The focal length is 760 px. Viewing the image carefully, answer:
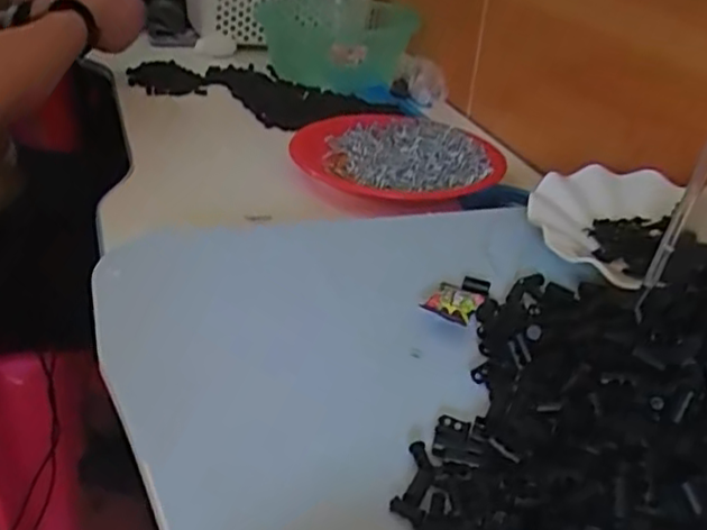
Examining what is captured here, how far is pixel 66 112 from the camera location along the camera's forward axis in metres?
1.109

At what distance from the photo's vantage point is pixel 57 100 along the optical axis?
43.20 inches

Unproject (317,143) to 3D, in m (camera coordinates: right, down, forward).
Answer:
(-0.044, -0.146, 0.905)

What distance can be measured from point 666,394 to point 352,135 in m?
0.576

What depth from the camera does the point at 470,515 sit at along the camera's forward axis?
33.7cm

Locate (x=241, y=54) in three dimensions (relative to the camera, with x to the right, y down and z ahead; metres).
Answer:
(-0.178, -0.336, 1.207)

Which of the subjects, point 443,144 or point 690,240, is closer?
point 690,240

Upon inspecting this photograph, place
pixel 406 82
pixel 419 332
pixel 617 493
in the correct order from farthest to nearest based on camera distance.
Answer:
pixel 406 82 → pixel 419 332 → pixel 617 493

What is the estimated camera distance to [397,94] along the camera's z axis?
106.1 centimetres

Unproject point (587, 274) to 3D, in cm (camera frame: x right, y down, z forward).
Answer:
(15.8, 0.6, 51.2)

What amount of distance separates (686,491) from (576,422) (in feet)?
0.194

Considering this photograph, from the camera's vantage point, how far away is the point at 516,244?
0.559 metres

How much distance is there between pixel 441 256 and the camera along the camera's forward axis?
1.883 feet

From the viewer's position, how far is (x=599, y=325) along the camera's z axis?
430 mm

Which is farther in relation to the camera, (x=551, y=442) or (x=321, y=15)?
(x=321, y=15)

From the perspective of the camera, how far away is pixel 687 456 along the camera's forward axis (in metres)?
0.358

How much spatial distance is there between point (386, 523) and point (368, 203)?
449mm

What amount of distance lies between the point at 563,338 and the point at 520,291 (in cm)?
6.7

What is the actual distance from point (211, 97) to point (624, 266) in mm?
684

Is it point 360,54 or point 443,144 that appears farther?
point 360,54

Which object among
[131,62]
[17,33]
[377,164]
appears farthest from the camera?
[131,62]

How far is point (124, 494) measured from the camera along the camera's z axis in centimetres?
113.0

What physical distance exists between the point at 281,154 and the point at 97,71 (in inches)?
15.30
